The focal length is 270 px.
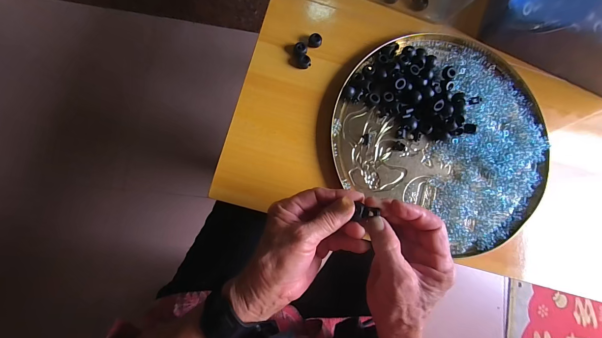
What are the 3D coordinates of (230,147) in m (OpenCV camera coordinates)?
(-0.089, -0.027, 0.345)

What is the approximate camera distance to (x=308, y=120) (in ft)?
1.183

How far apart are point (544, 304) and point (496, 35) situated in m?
0.947

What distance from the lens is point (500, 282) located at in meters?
0.875

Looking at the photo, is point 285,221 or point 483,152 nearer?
point 285,221

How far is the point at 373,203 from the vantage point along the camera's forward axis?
25.7cm

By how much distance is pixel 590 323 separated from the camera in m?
0.893

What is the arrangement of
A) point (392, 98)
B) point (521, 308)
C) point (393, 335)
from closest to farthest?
point (393, 335)
point (392, 98)
point (521, 308)

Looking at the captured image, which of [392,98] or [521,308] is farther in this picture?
[521,308]

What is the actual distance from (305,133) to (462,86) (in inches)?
8.80

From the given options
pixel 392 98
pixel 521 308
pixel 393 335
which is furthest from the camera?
pixel 521 308

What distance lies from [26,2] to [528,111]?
144.4 cm

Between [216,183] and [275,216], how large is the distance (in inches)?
4.49

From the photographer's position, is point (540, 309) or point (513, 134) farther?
point (540, 309)

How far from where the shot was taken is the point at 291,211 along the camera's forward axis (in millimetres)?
267

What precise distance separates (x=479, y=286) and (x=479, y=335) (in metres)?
0.151

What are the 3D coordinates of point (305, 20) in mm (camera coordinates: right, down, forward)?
(6, -205, 377)

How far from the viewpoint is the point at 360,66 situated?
368 millimetres

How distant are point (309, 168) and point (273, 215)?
106 mm

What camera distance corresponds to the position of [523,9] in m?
0.332

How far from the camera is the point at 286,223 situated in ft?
0.852

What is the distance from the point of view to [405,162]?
363 millimetres

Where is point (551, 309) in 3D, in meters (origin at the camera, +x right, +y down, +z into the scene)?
(0.806, 0.453, 0.881)
